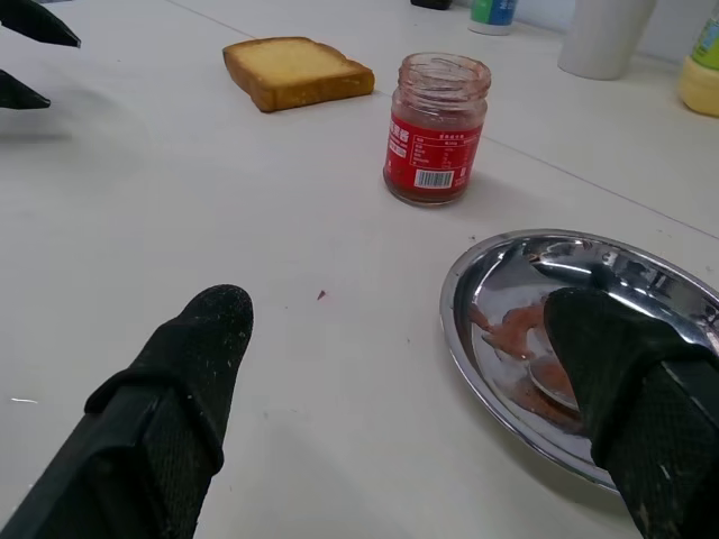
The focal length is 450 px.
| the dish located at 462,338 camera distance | 190 mm |
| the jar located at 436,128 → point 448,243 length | 68 mm |
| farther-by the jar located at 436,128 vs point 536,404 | 83 mm |
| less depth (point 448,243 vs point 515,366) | point 515,366 |
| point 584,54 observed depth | 511 mm |
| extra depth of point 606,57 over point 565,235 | 265 mm |
